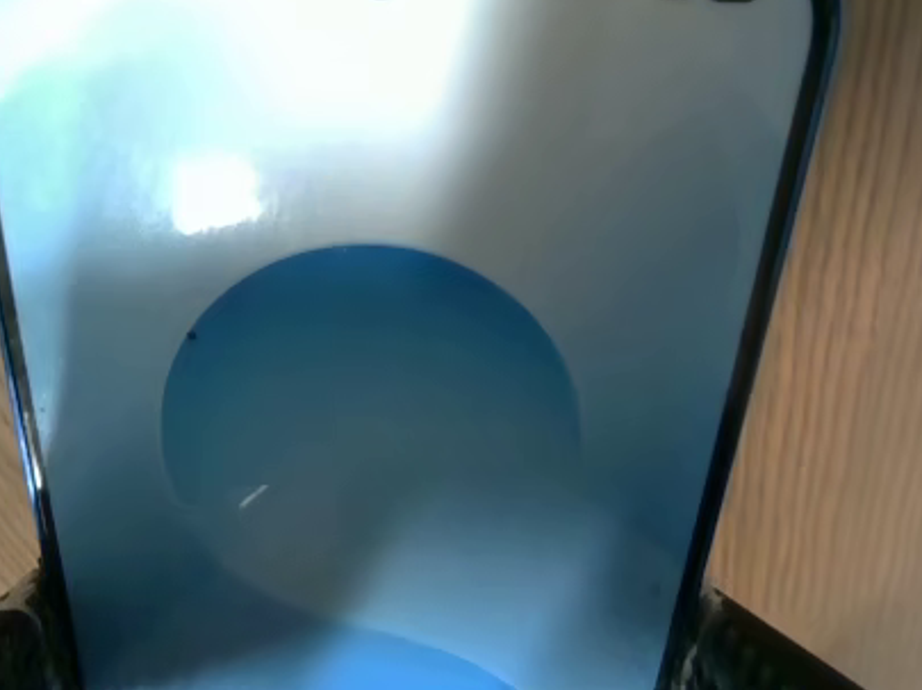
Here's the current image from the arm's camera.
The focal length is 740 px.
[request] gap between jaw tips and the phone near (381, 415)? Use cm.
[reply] 3.4cm away.
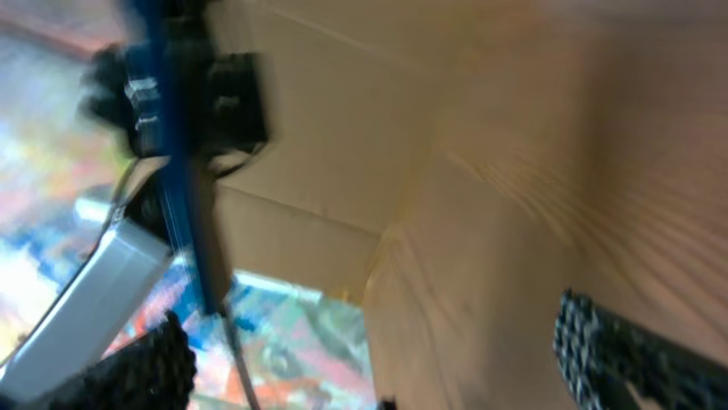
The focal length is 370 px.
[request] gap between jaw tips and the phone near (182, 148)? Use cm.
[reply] 12.1cm away.
